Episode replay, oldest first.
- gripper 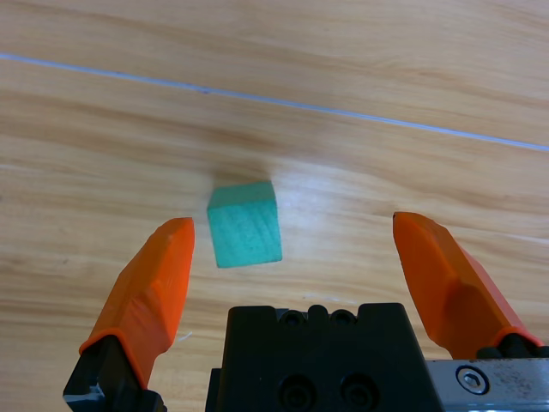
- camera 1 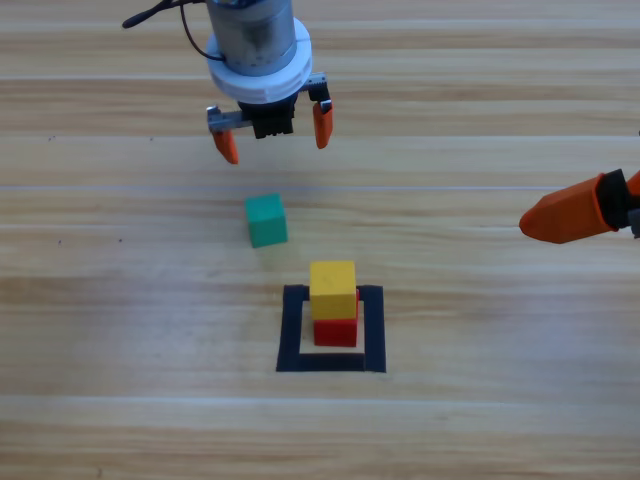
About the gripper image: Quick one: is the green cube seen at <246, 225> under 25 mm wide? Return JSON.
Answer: {"estimate": false}
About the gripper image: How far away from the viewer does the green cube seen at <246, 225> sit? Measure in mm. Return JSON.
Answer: {"estimate_mm": 197}
